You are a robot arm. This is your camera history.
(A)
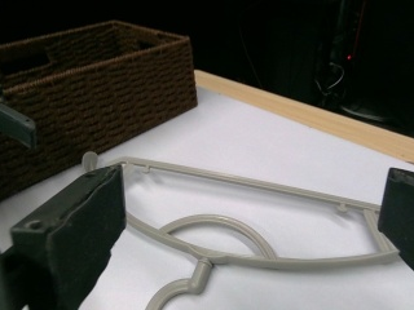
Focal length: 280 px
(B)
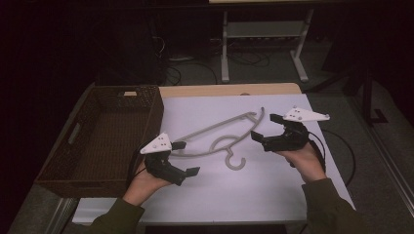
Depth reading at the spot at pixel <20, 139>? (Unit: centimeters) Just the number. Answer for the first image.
25

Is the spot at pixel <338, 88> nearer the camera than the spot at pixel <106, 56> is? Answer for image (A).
no

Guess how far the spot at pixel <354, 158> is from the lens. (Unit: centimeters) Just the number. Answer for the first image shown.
36

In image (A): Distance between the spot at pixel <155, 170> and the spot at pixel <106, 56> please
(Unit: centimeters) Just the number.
36

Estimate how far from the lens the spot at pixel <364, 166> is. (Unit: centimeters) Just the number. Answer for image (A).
35

